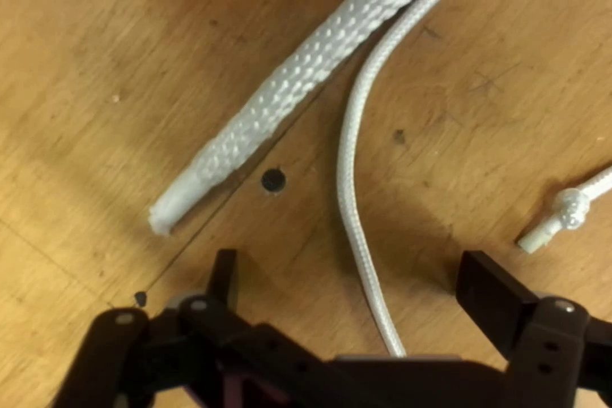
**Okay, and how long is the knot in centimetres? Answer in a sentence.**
The object referred to as the knot is roughly 1.5 centimetres long.

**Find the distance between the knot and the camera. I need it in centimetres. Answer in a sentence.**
From the lens, the knot is about 14.9 centimetres away.

